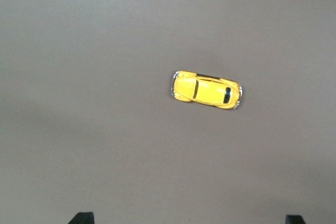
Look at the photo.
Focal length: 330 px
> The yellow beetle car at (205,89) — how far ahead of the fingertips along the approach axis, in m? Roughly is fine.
Looks like 0.34 meters.
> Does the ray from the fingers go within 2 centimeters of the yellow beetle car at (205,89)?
no
